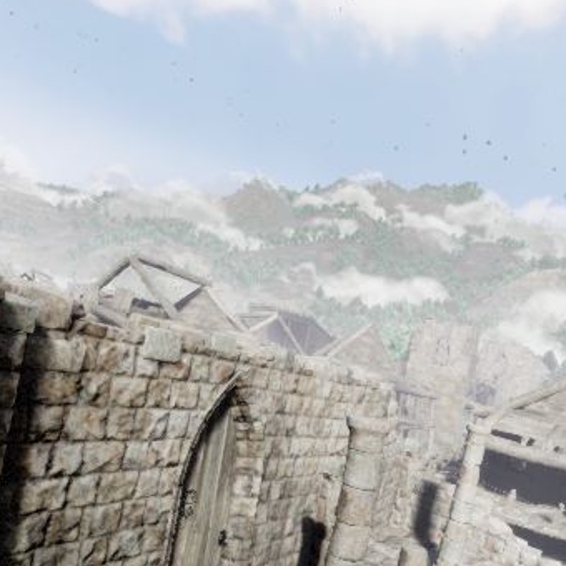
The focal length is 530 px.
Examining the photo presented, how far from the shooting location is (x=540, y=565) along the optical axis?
13.3 metres

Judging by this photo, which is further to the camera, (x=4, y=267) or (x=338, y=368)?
(x=4, y=267)

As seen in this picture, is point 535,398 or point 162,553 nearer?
point 162,553

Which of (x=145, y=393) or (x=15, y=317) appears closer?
(x=15, y=317)

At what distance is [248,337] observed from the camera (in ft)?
89.9

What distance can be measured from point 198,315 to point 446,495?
19.1 metres

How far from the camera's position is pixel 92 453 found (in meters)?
6.45

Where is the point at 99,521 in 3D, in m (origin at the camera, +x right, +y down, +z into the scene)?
(-2.31, 3.05, 6.58)

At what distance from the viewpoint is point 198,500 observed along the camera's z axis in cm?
844

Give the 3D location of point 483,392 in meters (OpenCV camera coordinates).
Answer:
(19.46, 10.69, 48.65)

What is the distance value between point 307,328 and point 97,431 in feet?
178

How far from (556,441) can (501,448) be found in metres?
1.78

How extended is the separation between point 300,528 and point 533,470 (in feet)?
37.9

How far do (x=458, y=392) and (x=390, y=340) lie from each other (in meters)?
15.8

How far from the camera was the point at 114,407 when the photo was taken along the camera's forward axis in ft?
21.9

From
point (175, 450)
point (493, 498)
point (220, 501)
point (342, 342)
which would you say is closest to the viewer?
point (175, 450)

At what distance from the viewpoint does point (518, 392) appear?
219 feet

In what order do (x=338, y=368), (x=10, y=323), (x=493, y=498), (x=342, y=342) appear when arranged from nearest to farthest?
(x=10, y=323)
(x=338, y=368)
(x=493, y=498)
(x=342, y=342)

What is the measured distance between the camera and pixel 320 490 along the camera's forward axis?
36.8 feet

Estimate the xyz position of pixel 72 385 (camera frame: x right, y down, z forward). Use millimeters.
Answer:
(-2344, 1219, 6199)

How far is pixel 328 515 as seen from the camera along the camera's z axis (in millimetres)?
11022

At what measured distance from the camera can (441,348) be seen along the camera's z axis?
181 feet

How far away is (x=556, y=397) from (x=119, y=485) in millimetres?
16957
